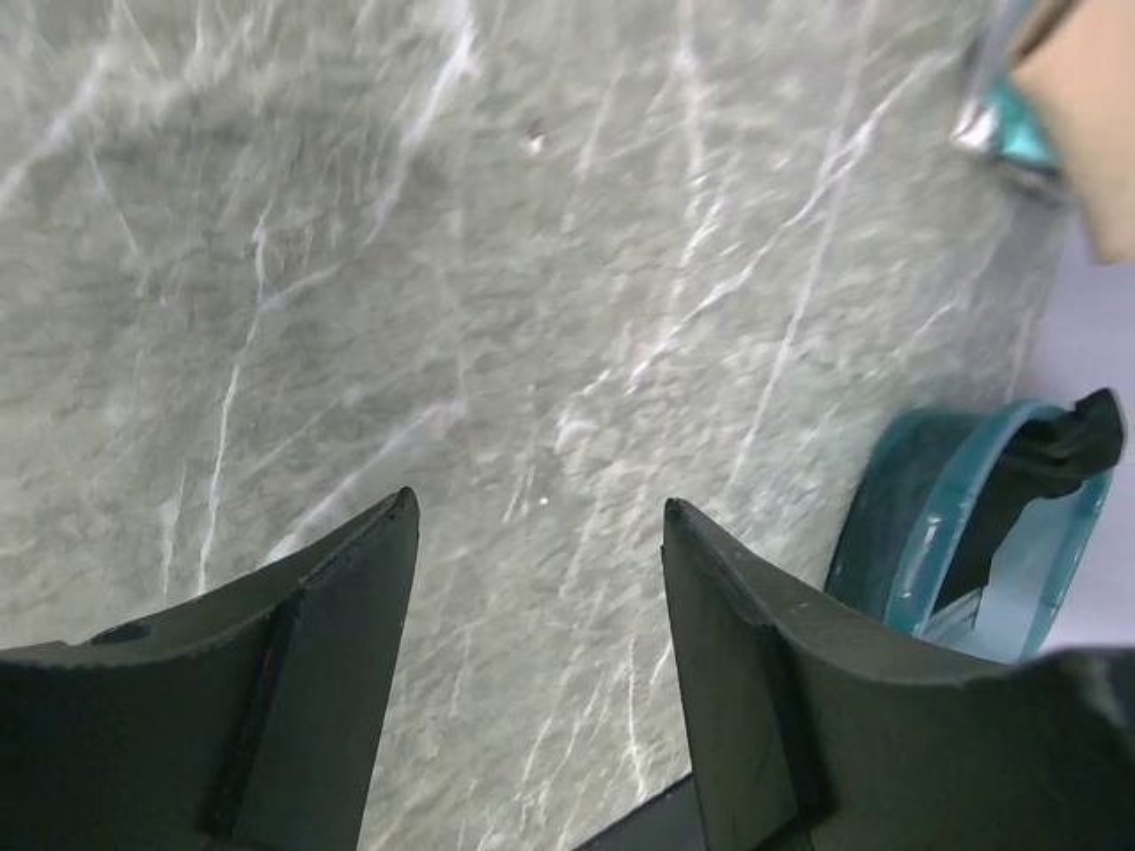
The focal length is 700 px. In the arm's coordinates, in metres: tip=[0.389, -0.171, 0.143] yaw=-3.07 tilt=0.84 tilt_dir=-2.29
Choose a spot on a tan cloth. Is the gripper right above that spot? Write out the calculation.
Tan cloth: at (1073, 48)
Where the gripper would land: (319, 384)
Gap right in the picture ≈ 0.416 m
Gap up in the picture ≈ 0.146 m
Picture right, in the arm's axes = (cos(yaw), sin(yaw)) = (cos(-3.07), sin(-3.07)) = (-0.997, -0.072)
Picture up, in the arm's axes = (-sin(yaw), cos(yaw)) = (0.072, -0.997)
Move = gap right × picture right + gap up × picture up = 0.416 × (-0.997, -0.072) + 0.146 × (0.072, -0.997) = (-0.404, -0.176) m
Target = tip + move = (0.389, -0.171) + (-0.404, -0.176) = (-0.015, -0.347) m
Length of the move = √((-0.404)² + (-0.176)²) = 0.441 m
Lined up (within 0.02 m)? 0.441 ≥ 0.02, so no
